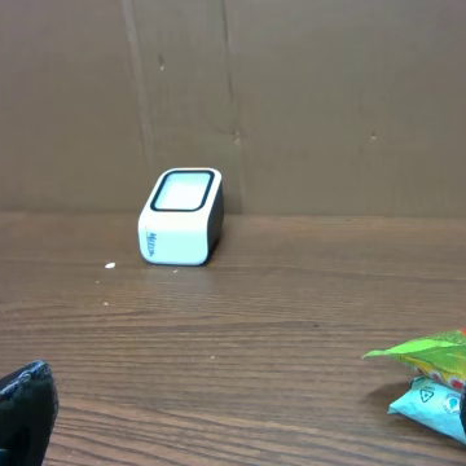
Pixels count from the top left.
Q: Does the green snack bag at [443, 355] lie left or right of the jaws?
A: right
